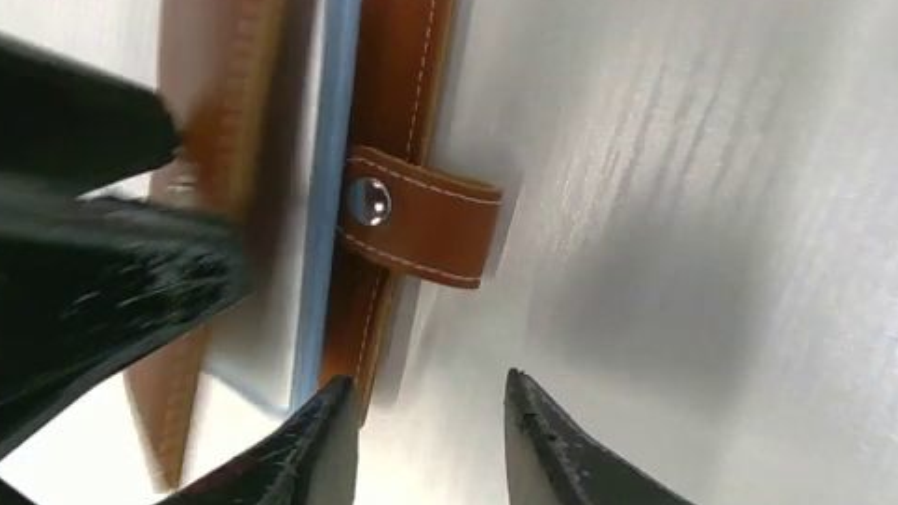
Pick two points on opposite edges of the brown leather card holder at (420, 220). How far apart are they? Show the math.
Physical span ≈ 3.2 cm
Edges: (343, 178), (499, 196)
Apparent span = sqrt((499 - 343)^2 + (196 - 178)^2) = 157 px
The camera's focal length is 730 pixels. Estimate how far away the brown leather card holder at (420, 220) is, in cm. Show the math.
Depth = focal length * physical span / apparent span = 730 * 3.2 / 157 = 14.9 cm
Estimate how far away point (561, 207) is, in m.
0.15
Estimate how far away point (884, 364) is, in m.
0.13
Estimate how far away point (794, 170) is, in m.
0.13
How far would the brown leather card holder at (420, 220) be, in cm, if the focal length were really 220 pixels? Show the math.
Depth = focal length * physical span / apparent span = 220 * 3.2 / 157 = 4.5 cm
